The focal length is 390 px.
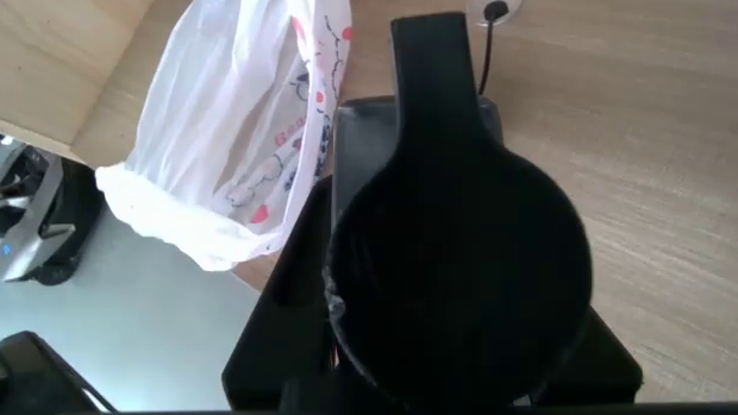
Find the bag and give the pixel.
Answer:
[249,162]

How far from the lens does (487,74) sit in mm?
344

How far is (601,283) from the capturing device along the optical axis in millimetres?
263

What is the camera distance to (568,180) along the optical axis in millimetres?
292

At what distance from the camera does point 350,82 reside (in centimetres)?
40.3

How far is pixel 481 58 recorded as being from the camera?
354 mm

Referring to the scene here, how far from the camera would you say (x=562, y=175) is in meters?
0.295
